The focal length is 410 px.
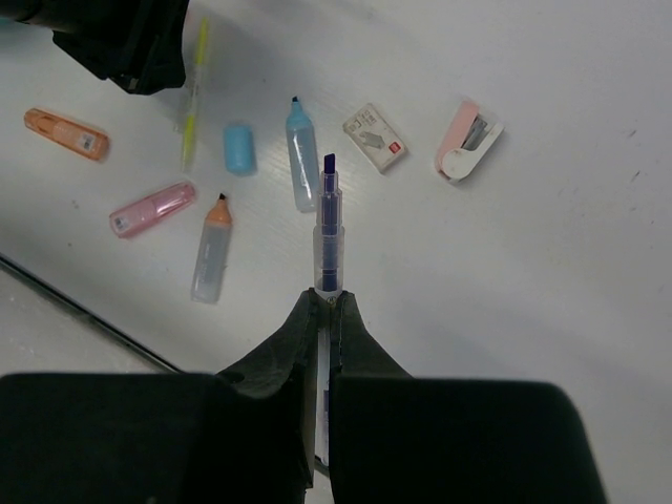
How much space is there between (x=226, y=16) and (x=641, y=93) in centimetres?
37.9

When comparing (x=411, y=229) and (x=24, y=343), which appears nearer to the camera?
(x=411, y=229)

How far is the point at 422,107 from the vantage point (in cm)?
37.0

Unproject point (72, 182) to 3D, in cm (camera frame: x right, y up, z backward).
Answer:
(-26.8, 6.6, -40.2)

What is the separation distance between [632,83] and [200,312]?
0.44 meters

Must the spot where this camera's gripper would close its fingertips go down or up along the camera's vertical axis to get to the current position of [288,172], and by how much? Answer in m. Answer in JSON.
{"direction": "up", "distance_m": 0.090}

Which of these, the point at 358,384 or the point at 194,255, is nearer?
the point at 358,384

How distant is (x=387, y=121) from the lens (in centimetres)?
37.3

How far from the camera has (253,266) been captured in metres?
0.39

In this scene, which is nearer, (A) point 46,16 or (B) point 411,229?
(A) point 46,16

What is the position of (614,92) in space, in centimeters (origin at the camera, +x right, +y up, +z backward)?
(23.5, 13.6, -35.5)

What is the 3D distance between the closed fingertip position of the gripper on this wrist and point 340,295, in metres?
0.01

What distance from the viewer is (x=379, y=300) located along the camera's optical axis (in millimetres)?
379

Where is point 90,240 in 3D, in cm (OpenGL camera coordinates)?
(-25.1, 0.8, -40.2)

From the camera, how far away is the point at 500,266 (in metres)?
0.37

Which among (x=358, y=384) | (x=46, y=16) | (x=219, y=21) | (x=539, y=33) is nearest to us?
(x=358, y=384)

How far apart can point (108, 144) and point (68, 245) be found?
0.354 feet

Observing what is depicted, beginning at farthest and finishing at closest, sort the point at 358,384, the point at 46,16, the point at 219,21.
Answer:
the point at 219,21 → the point at 46,16 → the point at 358,384

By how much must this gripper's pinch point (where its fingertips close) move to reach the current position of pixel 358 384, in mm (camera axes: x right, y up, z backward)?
(7, 8, 116)

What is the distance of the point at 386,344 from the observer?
1.248 ft

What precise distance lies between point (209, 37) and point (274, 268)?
0.742ft

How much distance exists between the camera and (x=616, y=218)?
35.8 centimetres

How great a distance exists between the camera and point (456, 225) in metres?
0.37

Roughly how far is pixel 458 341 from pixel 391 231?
4.62 inches

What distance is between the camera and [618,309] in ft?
1.18

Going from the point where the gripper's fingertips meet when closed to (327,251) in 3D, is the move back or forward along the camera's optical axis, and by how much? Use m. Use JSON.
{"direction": "back", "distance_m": 0.021}

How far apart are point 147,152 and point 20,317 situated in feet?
0.69
